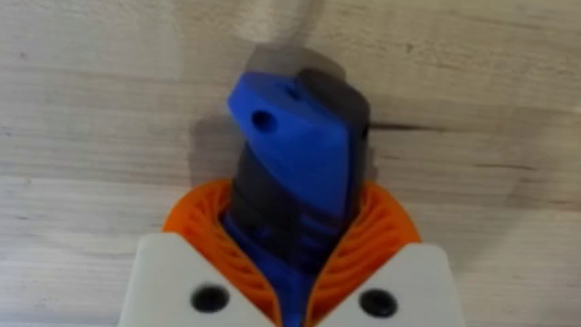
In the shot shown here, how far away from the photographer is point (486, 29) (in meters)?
0.166

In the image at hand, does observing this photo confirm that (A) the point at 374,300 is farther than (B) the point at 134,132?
No

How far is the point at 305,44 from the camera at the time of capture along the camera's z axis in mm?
165

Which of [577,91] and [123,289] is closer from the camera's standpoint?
[577,91]

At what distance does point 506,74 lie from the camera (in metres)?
0.176

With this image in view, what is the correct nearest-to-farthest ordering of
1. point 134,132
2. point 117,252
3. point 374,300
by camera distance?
1. point 374,300
2. point 134,132
3. point 117,252

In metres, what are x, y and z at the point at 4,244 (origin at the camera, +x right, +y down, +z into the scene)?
(-0.120, 0.034, 0.206)

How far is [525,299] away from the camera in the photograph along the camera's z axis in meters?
0.244

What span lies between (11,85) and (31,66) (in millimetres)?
11

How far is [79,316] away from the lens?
23.4 cm

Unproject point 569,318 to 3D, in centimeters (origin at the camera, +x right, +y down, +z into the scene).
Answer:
(14.1, 7.9, 25.5)

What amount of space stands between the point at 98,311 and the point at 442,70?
0.607 feet

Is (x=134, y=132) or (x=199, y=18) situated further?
(x=134, y=132)

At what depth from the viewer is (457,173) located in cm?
19.9

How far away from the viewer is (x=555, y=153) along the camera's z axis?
19.6 cm

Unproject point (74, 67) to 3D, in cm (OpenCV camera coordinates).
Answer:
(-7.2, -3.2, 16.4)

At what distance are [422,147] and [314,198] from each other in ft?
0.189

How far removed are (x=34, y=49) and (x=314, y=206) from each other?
0.104 metres

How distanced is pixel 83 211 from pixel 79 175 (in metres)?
0.018

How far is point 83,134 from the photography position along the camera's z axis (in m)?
0.179

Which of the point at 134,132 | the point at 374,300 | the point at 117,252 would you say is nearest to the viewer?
the point at 374,300

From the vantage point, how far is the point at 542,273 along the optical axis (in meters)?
0.235
